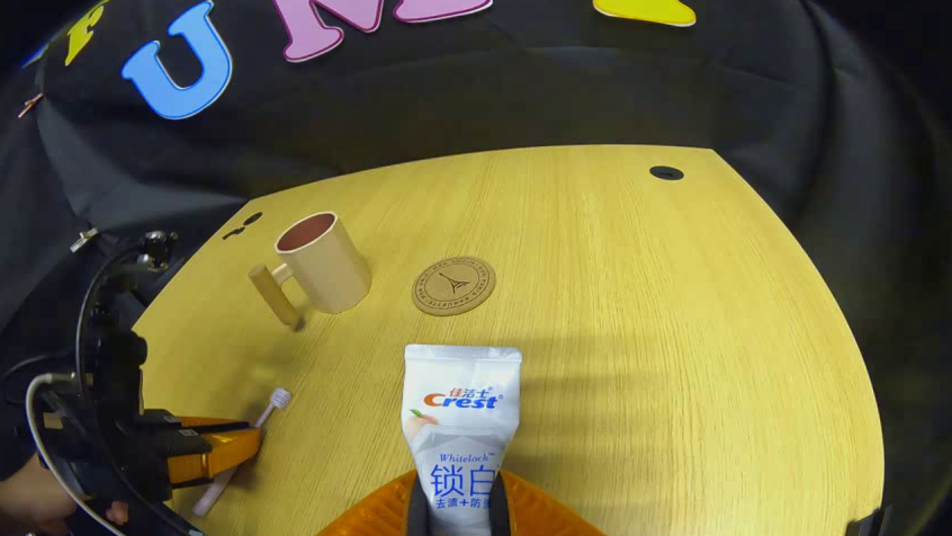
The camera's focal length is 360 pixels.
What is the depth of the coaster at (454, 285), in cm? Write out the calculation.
Physical size: about 9.0 cm
Edge pixels: (413, 286), (494, 286)
Apparent size = 494 - 413 = 81 px
Depth = focal length * physical size / apparent size = 360 * 9.0 / 81 = 40.0 cm
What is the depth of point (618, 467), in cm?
20.3
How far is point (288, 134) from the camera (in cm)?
59.1
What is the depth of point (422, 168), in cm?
65.3
